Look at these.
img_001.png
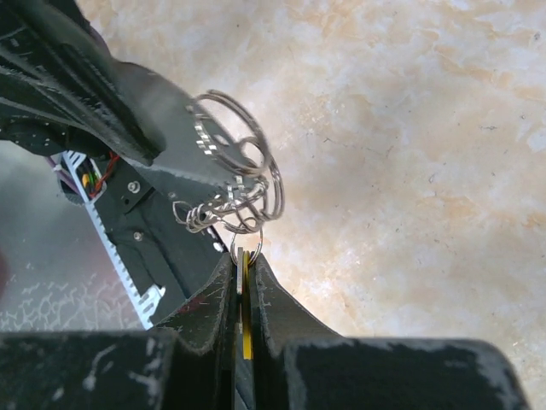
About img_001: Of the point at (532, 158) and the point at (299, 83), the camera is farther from the point at (299, 83).
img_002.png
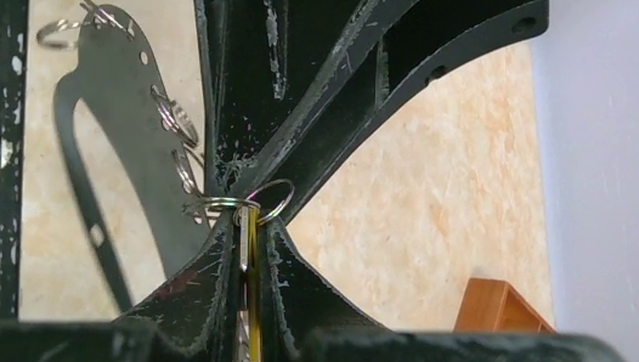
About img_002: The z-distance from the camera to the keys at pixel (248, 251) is 0.109 m.
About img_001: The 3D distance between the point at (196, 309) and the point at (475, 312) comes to 0.247 m.
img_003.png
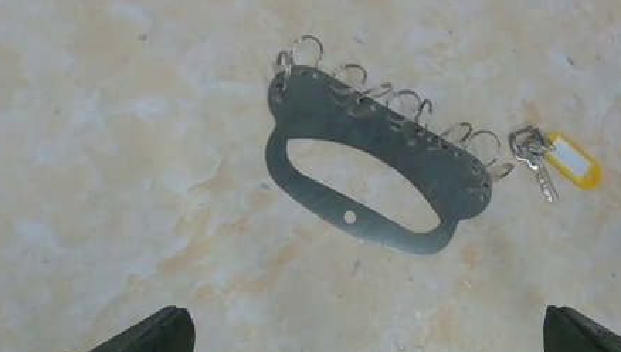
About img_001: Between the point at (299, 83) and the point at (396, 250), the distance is 0.170 m.
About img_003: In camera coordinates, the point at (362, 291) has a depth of 0.344 m.
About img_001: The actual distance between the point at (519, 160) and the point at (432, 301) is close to 0.117 m.
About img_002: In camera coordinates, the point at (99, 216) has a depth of 0.366 m.
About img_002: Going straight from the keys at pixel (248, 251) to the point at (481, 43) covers 0.116 m.
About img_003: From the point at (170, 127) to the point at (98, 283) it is 0.094 m.
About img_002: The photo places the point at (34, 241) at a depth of 0.336 m.
